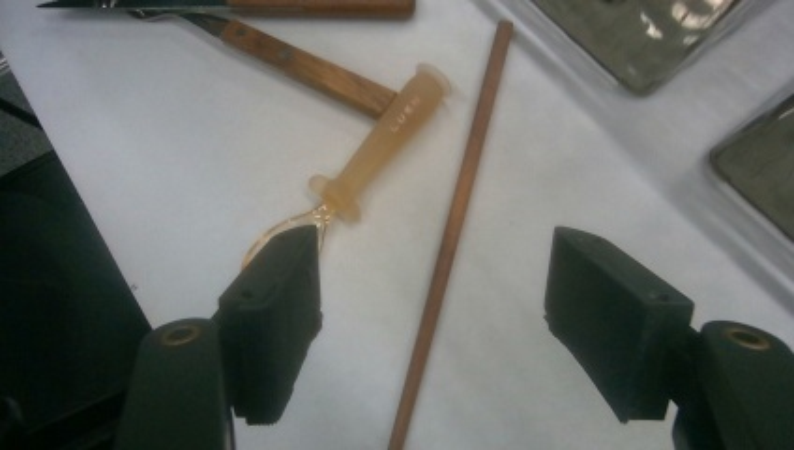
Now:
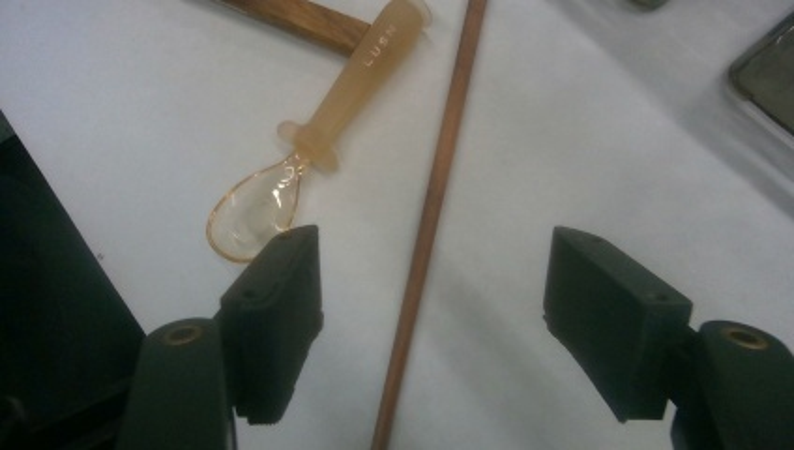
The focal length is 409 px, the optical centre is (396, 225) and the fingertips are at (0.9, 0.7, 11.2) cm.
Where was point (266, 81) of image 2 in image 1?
[300, 136]
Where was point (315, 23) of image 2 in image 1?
[347, 88]
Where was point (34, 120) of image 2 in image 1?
[83, 157]
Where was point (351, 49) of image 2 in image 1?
[378, 113]
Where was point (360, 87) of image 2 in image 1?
[385, 147]
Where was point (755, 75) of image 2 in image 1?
[731, 161]
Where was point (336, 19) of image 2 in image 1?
[366, 86]
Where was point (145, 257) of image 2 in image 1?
[177, 291]
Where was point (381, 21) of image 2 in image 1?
[406, 92]
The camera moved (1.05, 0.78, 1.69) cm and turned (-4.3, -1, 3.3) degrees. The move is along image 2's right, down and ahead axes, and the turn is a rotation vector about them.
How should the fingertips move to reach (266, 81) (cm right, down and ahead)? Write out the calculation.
Match in image 1: (300, 136)
Lens distortion: small
Without the rotation = (300, 136) rotated by (4.3, 1, -3.3) degrees = (300, 109)
Shift in x = 300 - 266 = 34 px
Pixels from centre = 300 - 396 = -96 px
Depth = (focal length · move right - pixels from centre · move ahead) / shift = (409 · 1.05 - (-96) · 1.69) / 34 = (429.45 - (-162.24)) / 34 = 591.69 / 34 = 17.4 cm
Right of the camera = (x - centre x) · depth / focal length = (266 - 396) · 17.4 / 409 = -5.5 cm
Down from the camera = (y - centre y) · depth / focal length = (81 - 225) · 17.4 / 409 = -6.1 cm
Offset = (right, down, depth) - fingertips = (-5.5, -6.1, 17.4) - (0.9, 0.7, 11.2) = (-6.4, -6.8, 6.2) cm
Between the fingers? no
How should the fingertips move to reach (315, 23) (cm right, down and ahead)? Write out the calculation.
Match in image 1: (347, 88)
Lens distortion: small
Without the rotation = (347, 88) rotated by (4.3, 1, -3.3) degrees = (344, 56)
Shift in y = 56 - 23 = 33 px
Pixels from centre = 56 - 225 = -169 px
Depth = (focal length · move down - pixels from centre · move ahead) / shift = (409 · 0.78 - (-169) · 1.69) / 33 = (319.02 - (-285.61)) / 33 = 604.63 / 33 = 18.3 cm
Right of the camera = (x - centre x) · depth / focal length = (315 - 396) · 18.3 / 409 = -3.6 cm
Down from the camera = (y - centre y) · depth / focal length = (23 - 225) · 18.3 / 409 = -9.0 cm
Offset = (right, down, depth) - fingertips = (-3.6, -9.0, 18.3) - (0.9, 0.7, 11.2) = (-4.5, -9.7, 7.1) cm
Between the fingers? no
